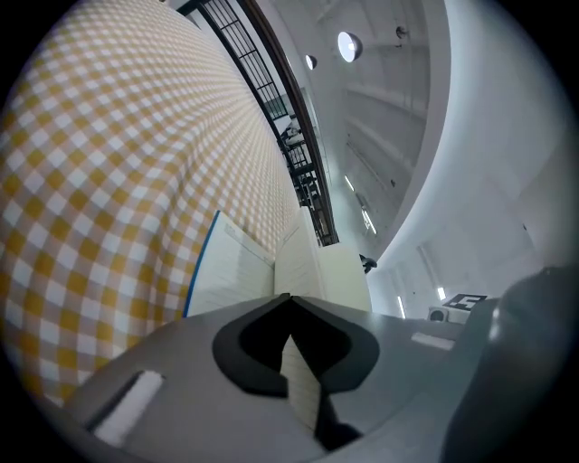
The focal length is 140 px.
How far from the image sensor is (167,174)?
0.10 m

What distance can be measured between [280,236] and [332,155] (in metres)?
8.26

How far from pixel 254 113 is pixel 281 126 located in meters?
5.89

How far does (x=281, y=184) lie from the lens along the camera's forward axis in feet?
1.73

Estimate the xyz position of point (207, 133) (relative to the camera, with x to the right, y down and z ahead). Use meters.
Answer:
(-0.119, -0.141, 0.158)

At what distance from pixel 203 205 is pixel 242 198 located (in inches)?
3.59

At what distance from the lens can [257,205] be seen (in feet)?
0.87

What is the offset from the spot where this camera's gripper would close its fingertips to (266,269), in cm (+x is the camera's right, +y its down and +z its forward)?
(-4.5, 1.4, 11.2)

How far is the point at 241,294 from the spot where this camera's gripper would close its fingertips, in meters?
0.08

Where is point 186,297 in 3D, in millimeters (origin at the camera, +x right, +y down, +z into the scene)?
(-81, 55, 87)

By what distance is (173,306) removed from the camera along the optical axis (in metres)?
0.07

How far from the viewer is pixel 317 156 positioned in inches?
40.15

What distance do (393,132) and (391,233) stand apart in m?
3.22

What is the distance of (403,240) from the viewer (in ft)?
9.32

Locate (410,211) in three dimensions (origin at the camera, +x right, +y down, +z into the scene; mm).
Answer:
(1864, -272, 1670)

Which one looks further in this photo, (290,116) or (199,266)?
(290,116)

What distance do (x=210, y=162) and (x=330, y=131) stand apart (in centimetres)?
807.9

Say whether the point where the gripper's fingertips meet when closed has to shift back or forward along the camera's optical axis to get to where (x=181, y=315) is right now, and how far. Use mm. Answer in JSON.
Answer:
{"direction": "back", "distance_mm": 33}

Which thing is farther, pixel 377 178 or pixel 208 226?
pixel 377 178

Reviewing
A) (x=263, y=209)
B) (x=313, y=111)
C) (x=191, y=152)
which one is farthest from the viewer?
(x=313, y=111)

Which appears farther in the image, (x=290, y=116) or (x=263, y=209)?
(x=290, y=116)

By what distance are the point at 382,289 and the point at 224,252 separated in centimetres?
726.6

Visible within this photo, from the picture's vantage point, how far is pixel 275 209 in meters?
0.37

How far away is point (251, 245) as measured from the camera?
20.5cm

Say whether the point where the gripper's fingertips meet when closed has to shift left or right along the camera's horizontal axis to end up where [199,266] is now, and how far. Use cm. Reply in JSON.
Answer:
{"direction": "left", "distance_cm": 8.9}

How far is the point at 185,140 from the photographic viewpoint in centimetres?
11.7

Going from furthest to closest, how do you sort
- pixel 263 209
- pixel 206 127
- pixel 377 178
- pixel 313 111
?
pixel 313 111 → pixel 377 178 → pixel 263 209 → pixel 206 127
